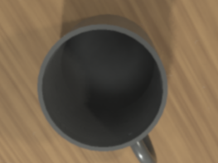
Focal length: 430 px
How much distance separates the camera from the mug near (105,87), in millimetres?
370 mm.

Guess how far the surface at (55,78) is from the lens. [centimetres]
33.7 cm.

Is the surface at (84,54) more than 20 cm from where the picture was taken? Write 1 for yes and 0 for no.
1

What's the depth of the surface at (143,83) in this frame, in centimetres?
36.8 cm.

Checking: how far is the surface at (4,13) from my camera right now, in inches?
14.3 in.

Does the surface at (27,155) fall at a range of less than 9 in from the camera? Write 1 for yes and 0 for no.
0

